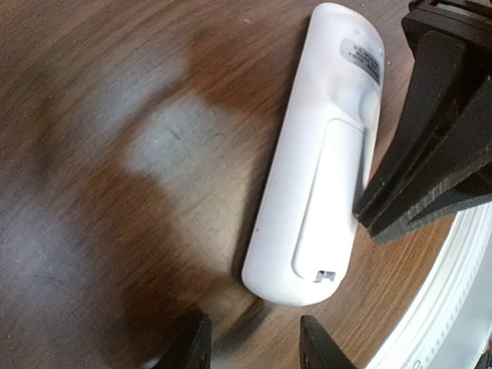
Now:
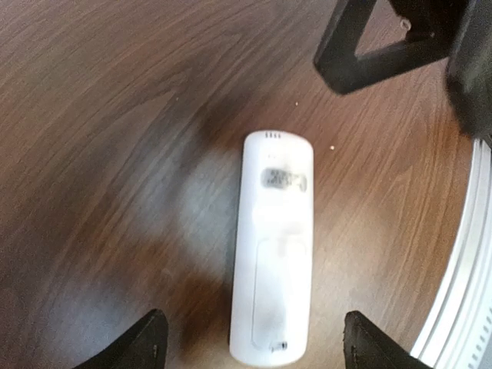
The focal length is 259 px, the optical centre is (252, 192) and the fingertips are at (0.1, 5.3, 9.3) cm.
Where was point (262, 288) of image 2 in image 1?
[323, 185]
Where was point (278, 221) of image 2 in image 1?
[354, 104]
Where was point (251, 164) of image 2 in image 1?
[329, 30]
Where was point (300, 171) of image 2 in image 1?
[378, 61]
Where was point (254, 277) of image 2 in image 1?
[315, 165]
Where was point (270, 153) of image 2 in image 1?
[353, 26]
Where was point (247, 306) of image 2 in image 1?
[295, 204]
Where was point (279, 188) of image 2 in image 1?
[360, 67]
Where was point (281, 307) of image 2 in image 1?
[341, 220]
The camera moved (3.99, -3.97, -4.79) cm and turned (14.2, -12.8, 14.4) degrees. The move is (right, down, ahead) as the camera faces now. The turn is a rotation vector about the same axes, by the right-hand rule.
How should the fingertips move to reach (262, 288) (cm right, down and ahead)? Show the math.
In image 1: (323, 185)
Lens distortion: small
Corrected for the turn = (323, 185) rotated by (-14.2, 12.8, -14.4) degrees = (396, 225)
Parallax in x = 396 - 262 = 134 px
Pixels from centre = 396 - 252 = 144 px
Depth = (focal length · move right - pixels from centre · move ahead) / parallax = (259 · 3.99 - 144 · (-4.79)) / 134 = (1033.41 - (-689.76)) / 134 = 1723.17 / 134 = 12.9 cm
Right of the camera ≈ 0.5 cm
Down from the camera ≈ 5.0 cm
Offset = (right, down, depth) - fingertips = (0.5, 5.0, 12.9) - (0.1, 5.3, 9.3) = (0.4, -0.3, 3.6) cm
Would the fingertips close on that exact spot? no
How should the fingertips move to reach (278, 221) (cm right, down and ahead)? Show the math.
In image 1: (354, 104)
Lens distortion: large, but it has little effect on this depth
Corrected for the turn = (354, 104) rotated by (-14.2, 12.8, -14.4) degrees = (399, 135)
Parallax in x = 399 - 278 = 121 px
Pixels from centre = 399 - 252 = 147 px
Depth = (focal length · move right - pixels from centre · move ahead) / parallax = (259 · 3.99 - 147 · (-4.79)) / 121 = (1033.41 - (-704.13)) / 121 = 1737.54 / 121 = 14.4 cm
Right of the camera = (x - centre x) · depth / focal length = (278 - 252) · 14.4 / 259 = 1.4 cm
Down from the camera = (y - centre y) · depth / focal length = (221 - 192) · 14.4 / 259 = 1.6 cm
Offset = (right, down, depth) - fingertips = (1.4, 1.6, 14.4) - (0.1, 5.3, 9.3) = (1.3, -3.7, 5.1) cm
Would the fingertips close on that exact spot? no
